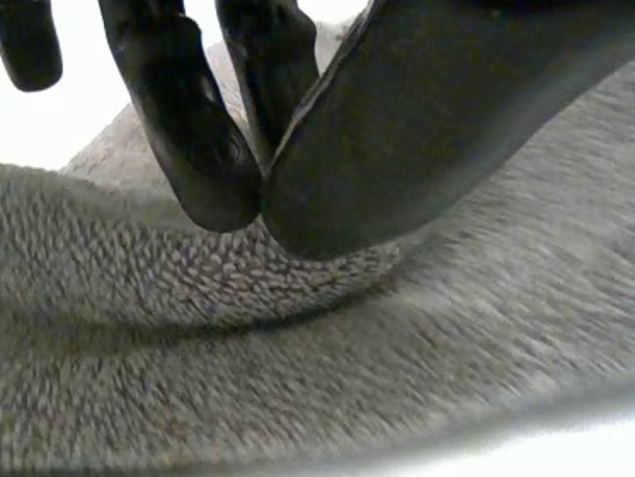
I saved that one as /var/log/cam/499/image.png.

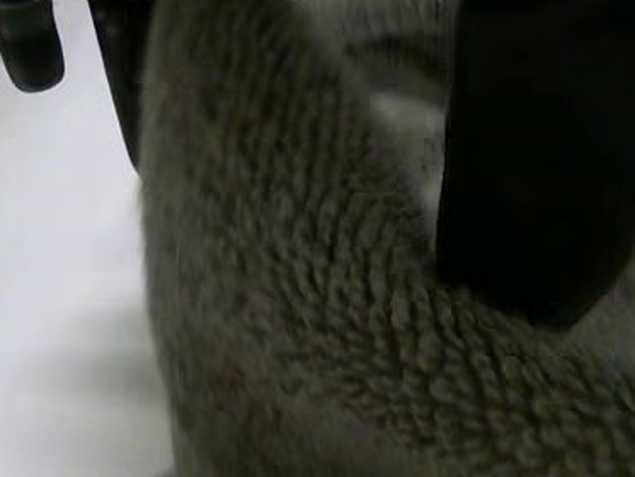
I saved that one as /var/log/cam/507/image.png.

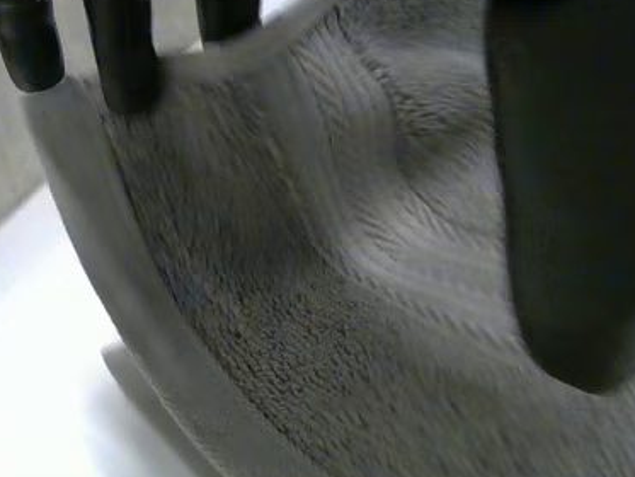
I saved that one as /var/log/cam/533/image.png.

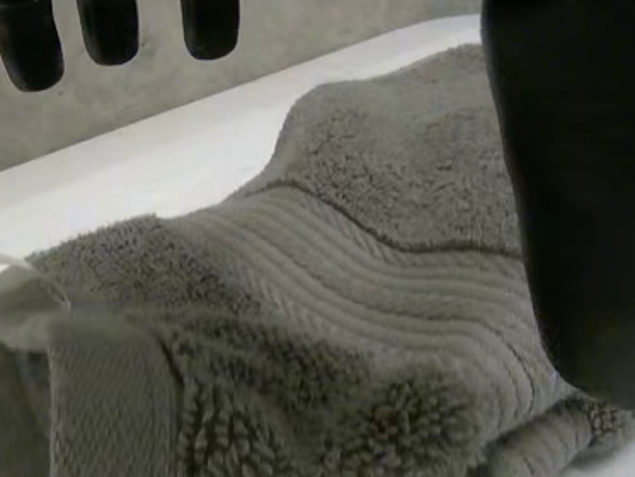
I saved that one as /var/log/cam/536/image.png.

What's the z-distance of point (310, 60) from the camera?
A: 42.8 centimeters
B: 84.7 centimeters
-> B
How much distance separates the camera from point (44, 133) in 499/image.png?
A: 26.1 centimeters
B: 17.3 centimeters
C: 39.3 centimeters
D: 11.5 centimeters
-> C
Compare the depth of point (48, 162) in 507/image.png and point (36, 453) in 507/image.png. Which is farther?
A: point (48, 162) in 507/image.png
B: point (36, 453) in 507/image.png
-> A
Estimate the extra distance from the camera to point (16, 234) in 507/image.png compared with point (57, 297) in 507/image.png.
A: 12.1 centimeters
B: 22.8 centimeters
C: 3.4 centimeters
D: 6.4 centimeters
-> D
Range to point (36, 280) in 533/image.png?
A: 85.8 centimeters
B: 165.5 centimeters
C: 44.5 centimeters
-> C
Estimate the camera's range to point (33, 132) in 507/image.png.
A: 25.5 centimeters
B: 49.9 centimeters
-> B
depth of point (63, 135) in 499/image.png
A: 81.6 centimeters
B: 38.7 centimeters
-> B
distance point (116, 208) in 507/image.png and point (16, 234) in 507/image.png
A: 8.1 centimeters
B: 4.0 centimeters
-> A
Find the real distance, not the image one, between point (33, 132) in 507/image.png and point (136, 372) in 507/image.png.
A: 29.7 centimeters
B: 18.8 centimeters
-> A
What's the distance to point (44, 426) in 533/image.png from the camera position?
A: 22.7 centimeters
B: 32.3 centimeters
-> B
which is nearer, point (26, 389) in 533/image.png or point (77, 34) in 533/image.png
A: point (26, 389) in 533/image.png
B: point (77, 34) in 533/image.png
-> A
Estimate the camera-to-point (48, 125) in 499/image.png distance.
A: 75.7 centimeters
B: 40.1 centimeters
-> B
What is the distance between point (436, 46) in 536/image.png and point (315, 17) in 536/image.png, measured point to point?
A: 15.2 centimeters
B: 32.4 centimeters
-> A
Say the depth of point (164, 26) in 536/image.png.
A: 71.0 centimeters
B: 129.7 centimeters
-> A
